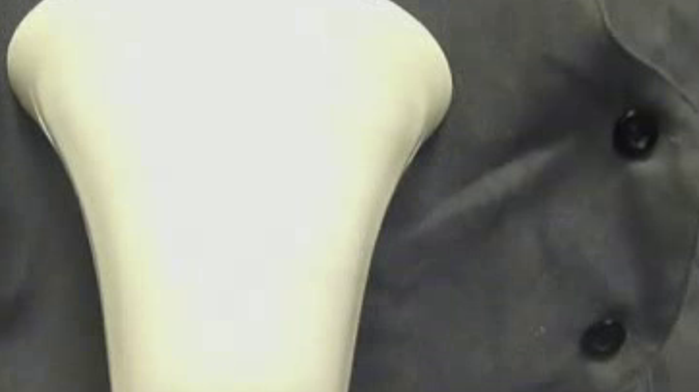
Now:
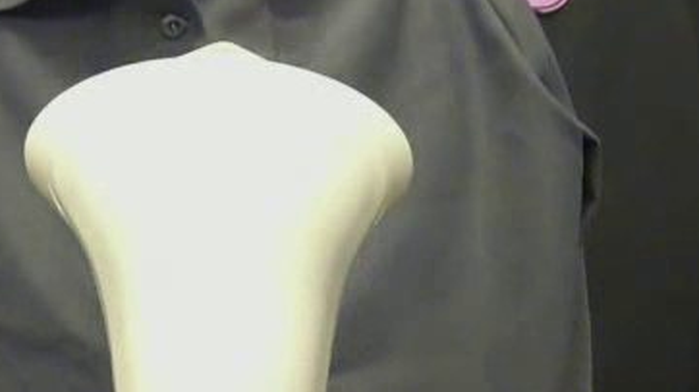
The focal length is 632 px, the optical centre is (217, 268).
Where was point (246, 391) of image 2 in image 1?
moved
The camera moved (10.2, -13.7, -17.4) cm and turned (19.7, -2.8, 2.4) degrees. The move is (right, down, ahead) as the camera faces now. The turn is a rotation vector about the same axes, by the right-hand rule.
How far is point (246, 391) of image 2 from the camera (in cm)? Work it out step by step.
Match in image 1: it moved, so can't triangulate
Depth ≈ 11.1 cm
